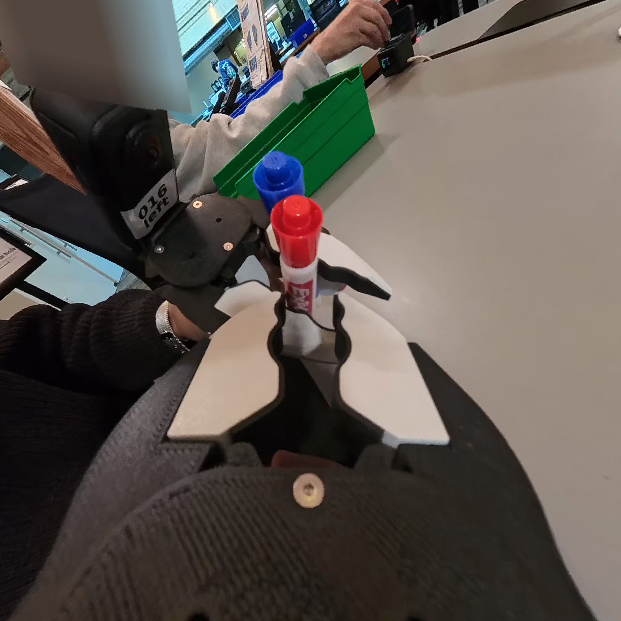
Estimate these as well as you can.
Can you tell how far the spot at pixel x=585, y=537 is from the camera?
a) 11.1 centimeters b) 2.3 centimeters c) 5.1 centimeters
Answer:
a) 11.1 centimeters
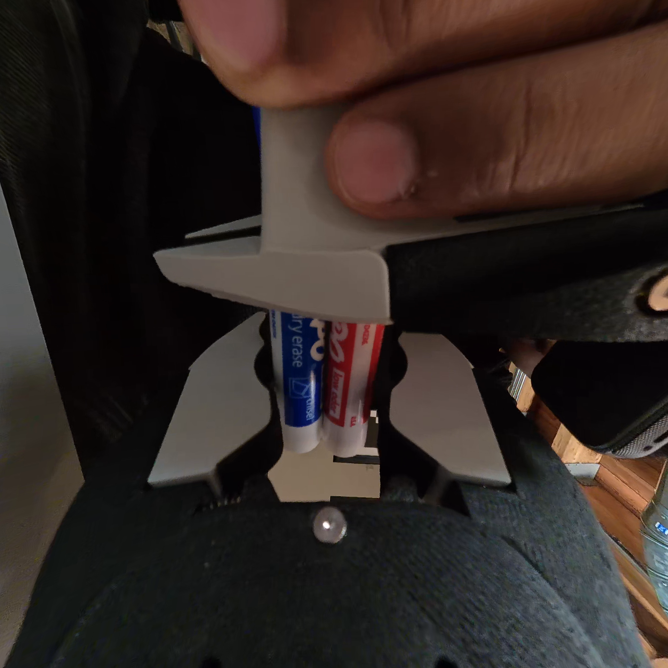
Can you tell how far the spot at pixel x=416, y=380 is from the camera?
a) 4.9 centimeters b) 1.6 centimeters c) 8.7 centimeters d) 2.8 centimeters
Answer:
c) 8.7 centimeters
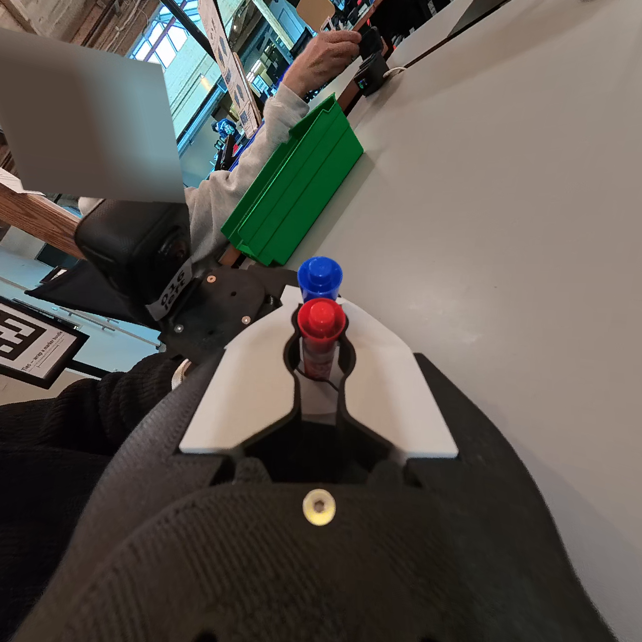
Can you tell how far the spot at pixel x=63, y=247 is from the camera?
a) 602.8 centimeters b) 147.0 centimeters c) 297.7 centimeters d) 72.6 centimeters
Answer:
b) 147.0 centimeters
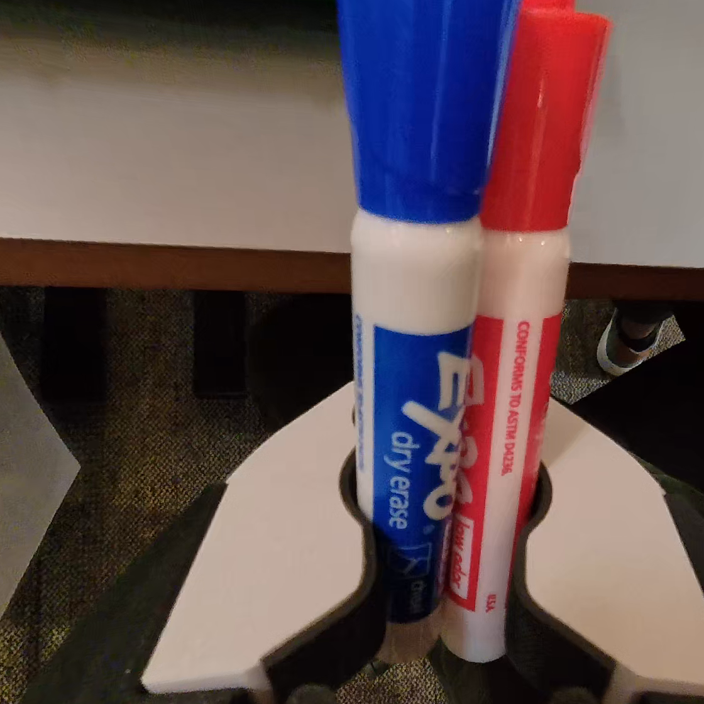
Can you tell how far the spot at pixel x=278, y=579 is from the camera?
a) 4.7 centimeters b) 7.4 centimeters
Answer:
b) 7.4 centimeters
